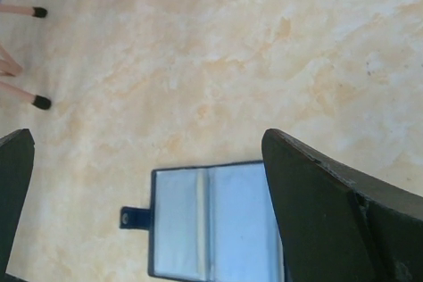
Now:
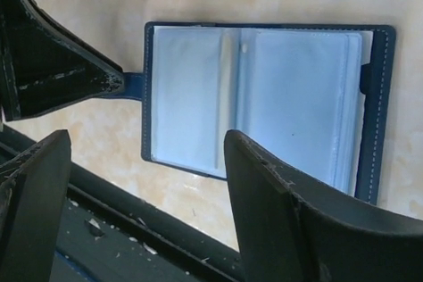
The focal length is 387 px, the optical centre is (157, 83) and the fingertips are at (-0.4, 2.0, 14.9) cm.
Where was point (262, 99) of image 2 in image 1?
[223, 213]
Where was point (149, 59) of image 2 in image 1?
[153, 197]
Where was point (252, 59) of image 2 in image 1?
[215, 186]
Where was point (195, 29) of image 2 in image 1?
[181, 171]
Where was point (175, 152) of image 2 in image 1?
[170, 266]
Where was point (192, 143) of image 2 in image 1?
[181, 256]
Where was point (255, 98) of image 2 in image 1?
[220, 213]
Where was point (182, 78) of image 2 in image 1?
[174, 206]
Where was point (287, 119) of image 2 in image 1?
[241, 225]
